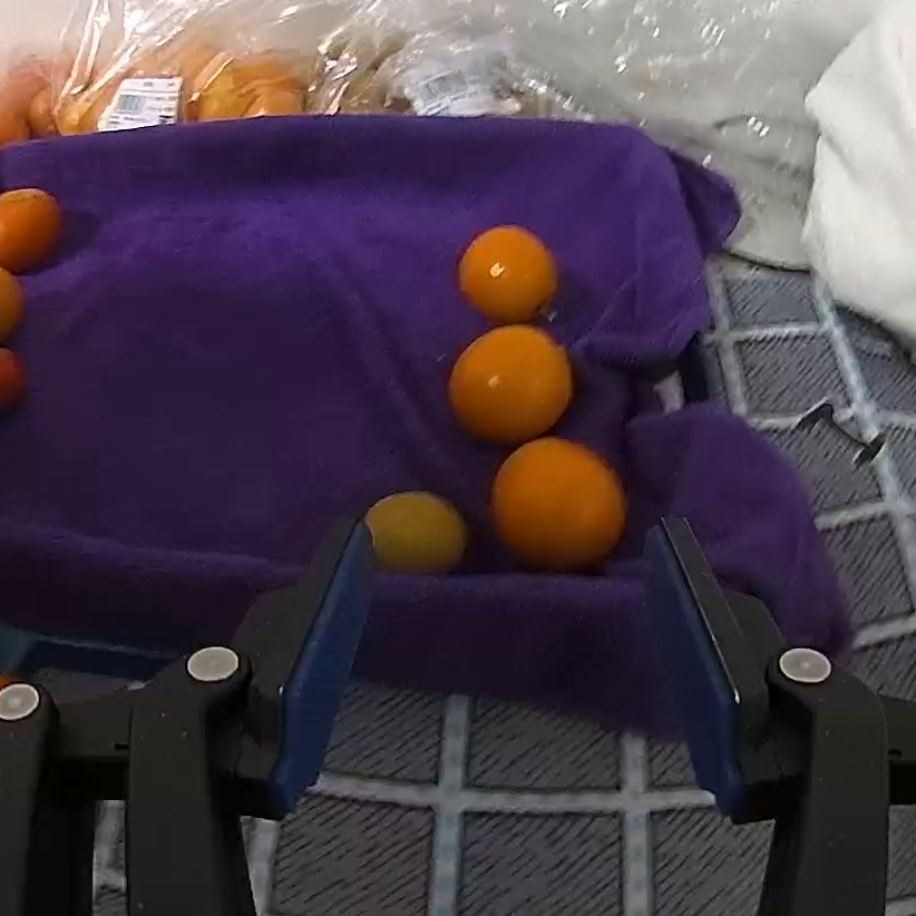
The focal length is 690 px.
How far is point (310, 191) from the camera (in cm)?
28.4
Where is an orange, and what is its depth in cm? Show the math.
Location: (558, 498)
Endpoints: (491, 503), (624, 503)
Span in pixels = 624 - 491 = 133 px
True span ≈ 3.2 cm
Depth = focal length * true span / span in pixels = 690 * 3.2 / 133 = 16.6 cm
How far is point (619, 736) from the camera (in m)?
0.15
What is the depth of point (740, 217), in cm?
29.7
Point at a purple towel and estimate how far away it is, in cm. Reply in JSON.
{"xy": [243, 332], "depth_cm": 23.1}
